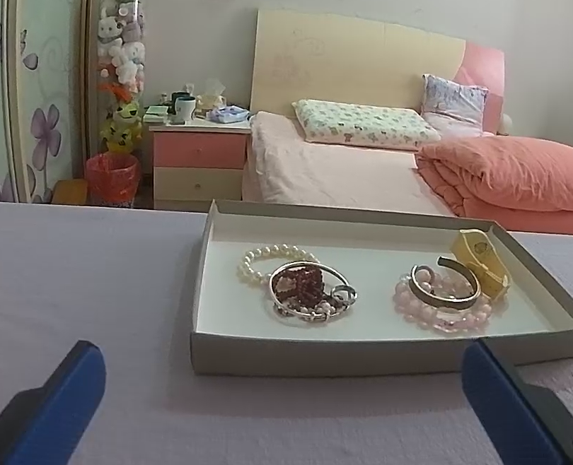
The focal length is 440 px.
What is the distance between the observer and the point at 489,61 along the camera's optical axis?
222.2 centimetres

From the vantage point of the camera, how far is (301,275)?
370 millimetres

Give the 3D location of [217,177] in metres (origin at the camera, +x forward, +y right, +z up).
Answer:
(2.018, -0.324, 0.261)

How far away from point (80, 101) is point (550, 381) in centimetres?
225.0

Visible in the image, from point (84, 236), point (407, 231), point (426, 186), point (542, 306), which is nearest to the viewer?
point (542, 306)

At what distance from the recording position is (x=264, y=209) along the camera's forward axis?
44.3 centimetres

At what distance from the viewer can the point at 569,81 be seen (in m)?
2.40

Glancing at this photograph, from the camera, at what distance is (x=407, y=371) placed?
282 mm

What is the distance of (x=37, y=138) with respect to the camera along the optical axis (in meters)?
1.50

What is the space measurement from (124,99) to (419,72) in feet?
5.10

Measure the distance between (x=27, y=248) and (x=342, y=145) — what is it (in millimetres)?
1634

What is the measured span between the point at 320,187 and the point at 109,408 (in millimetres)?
1236

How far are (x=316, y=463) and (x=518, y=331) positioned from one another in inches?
8.98

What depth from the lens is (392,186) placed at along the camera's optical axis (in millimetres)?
1512

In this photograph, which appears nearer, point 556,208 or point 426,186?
point 556,208

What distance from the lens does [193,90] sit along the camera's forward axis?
84.50 inches

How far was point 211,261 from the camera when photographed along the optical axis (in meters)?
0.39

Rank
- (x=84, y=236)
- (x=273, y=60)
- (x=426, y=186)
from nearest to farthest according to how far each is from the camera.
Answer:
(x=84, y=236) → (x=426, y=186) → (x=273, y=60)

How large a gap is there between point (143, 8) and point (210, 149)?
2.754 feet

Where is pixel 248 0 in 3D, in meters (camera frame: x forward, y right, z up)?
(1.980, -0.192, 1.179)

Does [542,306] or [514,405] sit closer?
[514,405]

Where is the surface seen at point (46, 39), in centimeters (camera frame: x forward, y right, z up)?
(143.6, -97.1, 77.5)

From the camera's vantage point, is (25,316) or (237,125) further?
(237,125)
